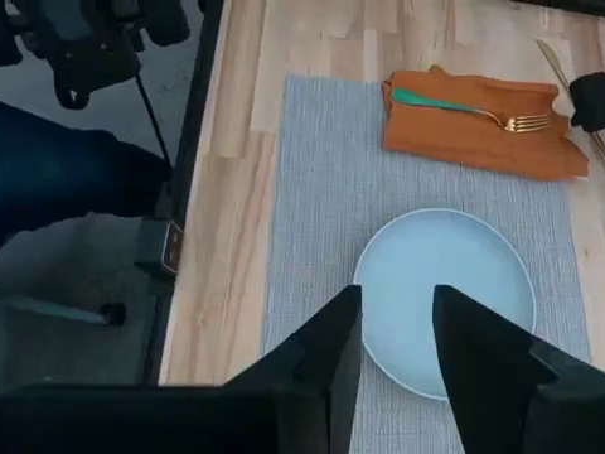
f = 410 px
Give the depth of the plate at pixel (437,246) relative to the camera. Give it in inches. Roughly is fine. 18 inches
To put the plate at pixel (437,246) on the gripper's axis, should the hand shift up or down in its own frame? down
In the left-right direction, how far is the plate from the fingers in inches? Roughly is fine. right: 3 inches
